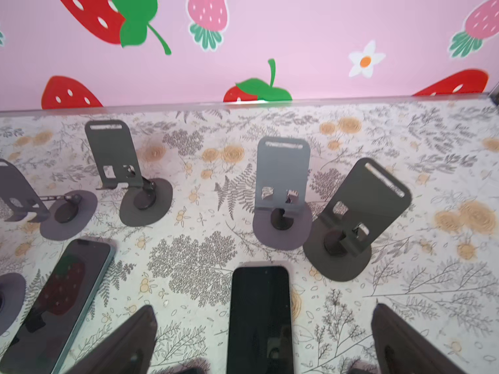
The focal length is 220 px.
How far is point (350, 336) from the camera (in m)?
0.24
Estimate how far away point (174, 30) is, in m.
0.39
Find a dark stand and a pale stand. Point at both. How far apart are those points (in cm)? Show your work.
Dark stand: pixel (362, 212), depth ~ 22.0 cm
Pale stand: pixel (281, 184), depth ~ 25.3 cm
Gap in the image plane ~ 8.2 cm
Depth gap = 25.3 - 22.0 = 3.3 cm
Total distance = sqrt(gap in the image plane**2 + depth gap**2) = sqrt(8.2**2 + 3.3**2) = 8.8 cm
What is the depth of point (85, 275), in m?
0.29
